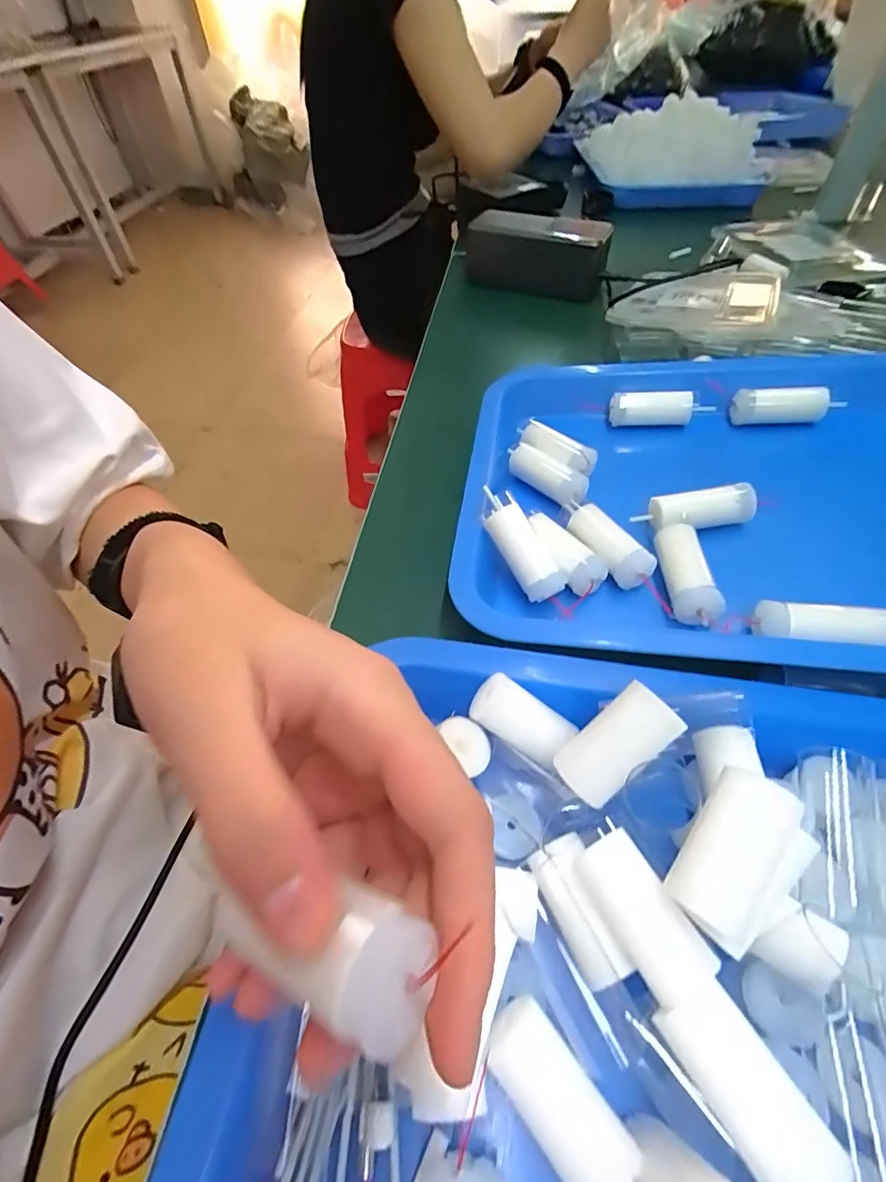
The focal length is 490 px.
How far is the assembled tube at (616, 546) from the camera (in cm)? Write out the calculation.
Opposite edges: (571, 513), (648, 580)
Real span ≈ 5.3 cm
Span in pixels = sqrt((648 - 571)^2 + (580 - 513)^2) = 102 px
Depth = focal length * real span / span in pixels = 490 * 5.3 / 102 = 25.5 cm
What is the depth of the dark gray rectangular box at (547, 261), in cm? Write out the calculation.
Opposite edges: (463, 244), (606, 264)
Real span ≈ 14.0 cm
Span in pixels = sqrt((606 - 463)^2 + (264 - 244)^2) = 144 px
Depth = focal length * real span / span in pixels = 490 * 14.0 / 144 = 47.6 cm
